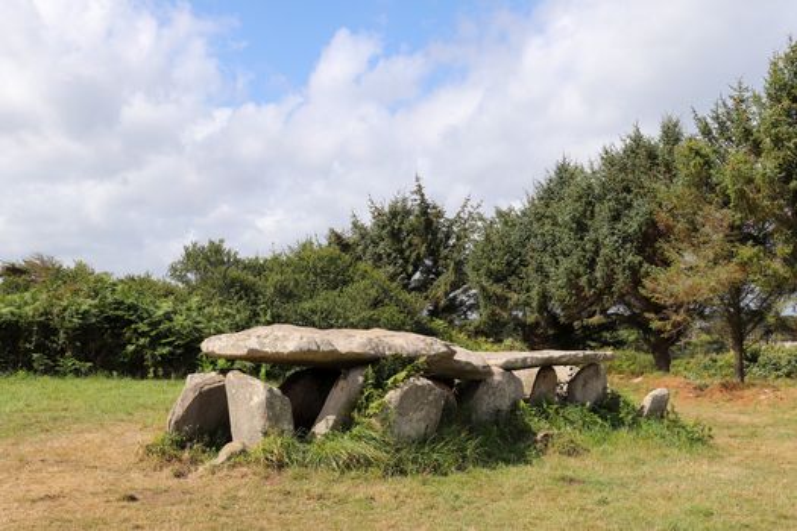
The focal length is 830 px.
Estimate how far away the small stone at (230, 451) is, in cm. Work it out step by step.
Endpoints: (210, 463), (244, 443)
Physical size ≈ 40.3 cm
Size in pixels = √((244 − 210)² + (463 − 443)²) = 39 px
Depth = focal length × physical size ÷ size in pixels = 830 × 40.3 ÷ 39 = 857.7 cm
